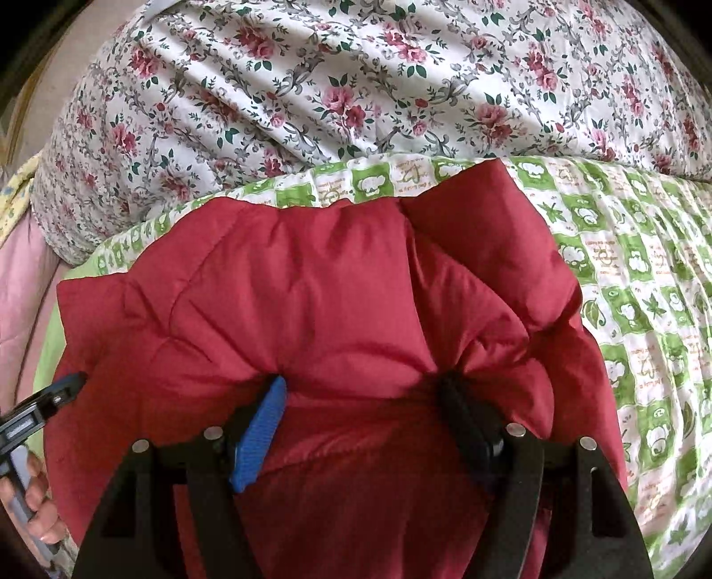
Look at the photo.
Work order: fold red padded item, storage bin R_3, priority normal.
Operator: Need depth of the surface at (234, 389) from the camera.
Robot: Approximately 10.8cm.
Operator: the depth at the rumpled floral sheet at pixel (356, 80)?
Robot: Looks like 19.1cm.
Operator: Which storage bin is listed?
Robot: Bin R_3
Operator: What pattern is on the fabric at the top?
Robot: Pink flowers with green leaves
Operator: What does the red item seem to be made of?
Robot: It seems to be made of smooth, padded synthetic fabric.
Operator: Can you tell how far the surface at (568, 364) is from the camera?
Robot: Somewhere near 9.0cm.
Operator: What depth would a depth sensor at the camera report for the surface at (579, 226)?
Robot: Roughly 17.2cm from the viewpoint.
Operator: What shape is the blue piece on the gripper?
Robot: It is a long, narrow strip.
